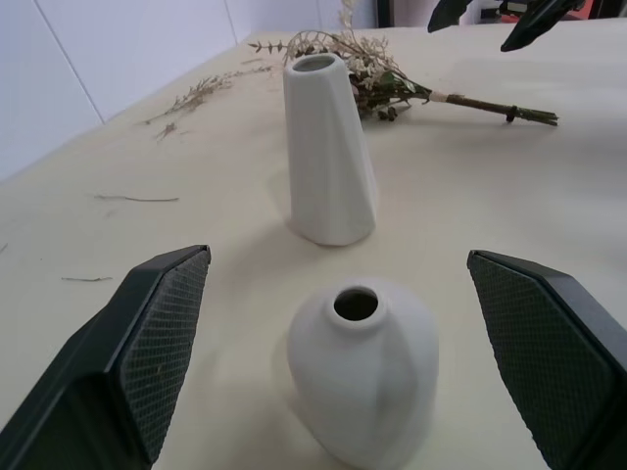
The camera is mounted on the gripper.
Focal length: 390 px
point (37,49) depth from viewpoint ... 21.0 in
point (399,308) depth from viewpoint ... 6.0 in
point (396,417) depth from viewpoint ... 5.7 in
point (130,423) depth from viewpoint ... 2.4 in
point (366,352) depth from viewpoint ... 5.7 in
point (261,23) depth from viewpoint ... 34.0 in
